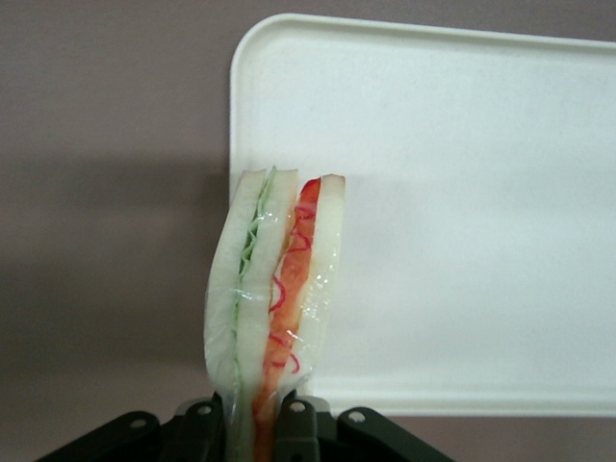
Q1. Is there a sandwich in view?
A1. yes

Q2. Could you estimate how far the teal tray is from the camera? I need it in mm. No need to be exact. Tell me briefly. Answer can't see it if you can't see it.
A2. can't see it

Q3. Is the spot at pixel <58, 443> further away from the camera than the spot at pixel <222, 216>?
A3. yes

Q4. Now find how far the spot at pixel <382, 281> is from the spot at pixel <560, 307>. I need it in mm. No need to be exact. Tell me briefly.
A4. Approximately 139 mm.

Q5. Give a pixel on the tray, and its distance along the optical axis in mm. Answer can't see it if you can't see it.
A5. <462, 192>, 248 mm

